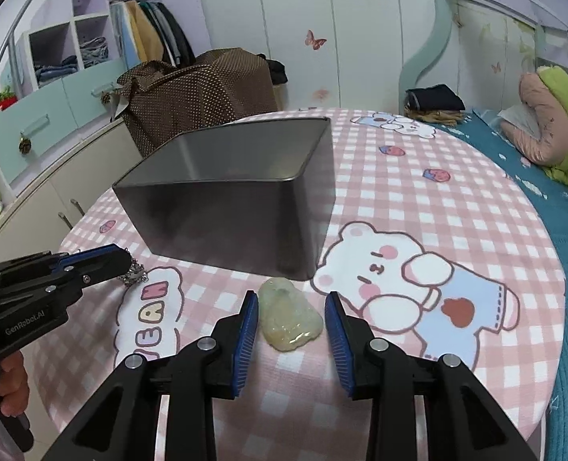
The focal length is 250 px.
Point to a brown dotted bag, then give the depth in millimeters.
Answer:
(201, 93), 700 millimeters

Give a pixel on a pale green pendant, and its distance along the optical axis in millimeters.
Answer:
[288, 317], 120 millimeters

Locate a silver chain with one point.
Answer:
(134,275)

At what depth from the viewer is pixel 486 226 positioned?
146mm

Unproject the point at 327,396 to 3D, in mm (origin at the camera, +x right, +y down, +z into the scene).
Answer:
(19, 75, 92)

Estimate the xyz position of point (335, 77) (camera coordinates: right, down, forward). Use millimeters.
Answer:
(302, -913, 1238)

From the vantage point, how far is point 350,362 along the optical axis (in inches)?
2.75

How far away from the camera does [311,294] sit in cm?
13.6

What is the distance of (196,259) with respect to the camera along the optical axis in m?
0.17

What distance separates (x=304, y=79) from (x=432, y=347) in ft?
5.02

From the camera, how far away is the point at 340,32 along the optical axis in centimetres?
104.0

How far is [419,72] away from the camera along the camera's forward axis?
1.07m

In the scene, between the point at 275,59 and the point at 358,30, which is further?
the point at 275,59

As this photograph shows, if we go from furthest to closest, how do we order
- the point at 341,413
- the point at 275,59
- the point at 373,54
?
the point at 275,59 → the point at 373,54 → the point at 341,413

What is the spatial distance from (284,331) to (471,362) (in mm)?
100

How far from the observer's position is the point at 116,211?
0.860 feet

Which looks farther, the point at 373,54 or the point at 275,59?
the point at 275,59

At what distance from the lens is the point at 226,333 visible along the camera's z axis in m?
0.09

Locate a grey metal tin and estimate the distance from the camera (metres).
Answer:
[225, 225], 0.126 metres

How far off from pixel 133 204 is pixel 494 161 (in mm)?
1165

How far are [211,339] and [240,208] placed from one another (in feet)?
0.20
